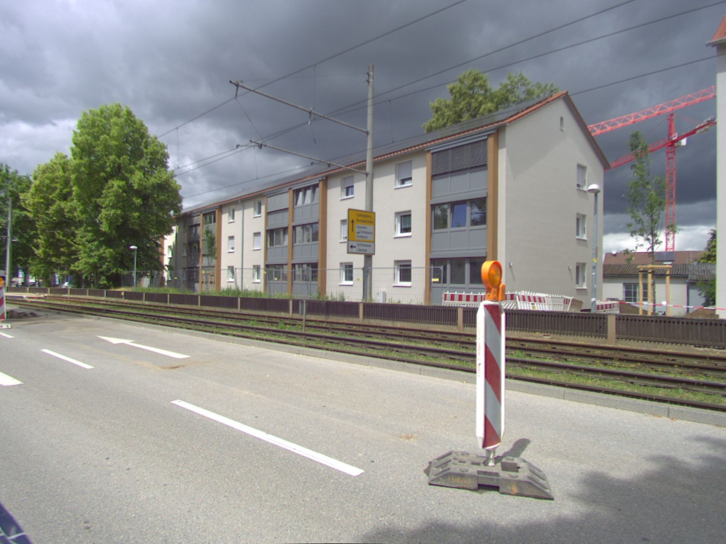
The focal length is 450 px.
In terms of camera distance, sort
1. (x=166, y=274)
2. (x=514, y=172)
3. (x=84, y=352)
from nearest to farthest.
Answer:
1. (x=84, y=352)
2. (x=514, y=172)
3. (x=166, y=274)

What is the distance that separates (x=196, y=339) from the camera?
35.6 feet

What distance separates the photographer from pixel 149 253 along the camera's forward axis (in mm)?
41951

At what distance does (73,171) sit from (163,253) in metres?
16.7

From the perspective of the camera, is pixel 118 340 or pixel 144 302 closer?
pixel 118 340

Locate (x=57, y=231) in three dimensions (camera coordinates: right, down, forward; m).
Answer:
(-31.57, -4.08, 45.11)

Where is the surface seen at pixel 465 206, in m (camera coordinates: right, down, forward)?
(5.13, -3.19, 23.04)

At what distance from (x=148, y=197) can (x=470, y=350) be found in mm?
40053

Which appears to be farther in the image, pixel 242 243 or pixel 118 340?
pixel 242 243

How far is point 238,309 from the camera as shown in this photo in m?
21.6

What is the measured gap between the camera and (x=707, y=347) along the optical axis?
9.87m

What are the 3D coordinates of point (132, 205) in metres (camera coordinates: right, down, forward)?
(-20.96, -5.90, 40.02)

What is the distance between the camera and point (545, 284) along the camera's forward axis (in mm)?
22218

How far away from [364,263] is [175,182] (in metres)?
25.0

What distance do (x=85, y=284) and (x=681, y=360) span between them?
51234mm

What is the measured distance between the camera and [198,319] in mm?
18718

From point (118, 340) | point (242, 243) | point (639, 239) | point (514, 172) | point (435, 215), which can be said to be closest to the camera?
point (118, 340)

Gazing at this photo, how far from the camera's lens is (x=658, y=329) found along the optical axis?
1045 centimetres

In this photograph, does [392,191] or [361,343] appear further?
[392,191]

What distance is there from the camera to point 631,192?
13563 mm

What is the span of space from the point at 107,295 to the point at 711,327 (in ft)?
122

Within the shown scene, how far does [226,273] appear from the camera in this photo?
132 ft

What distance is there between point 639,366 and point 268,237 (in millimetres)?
28719
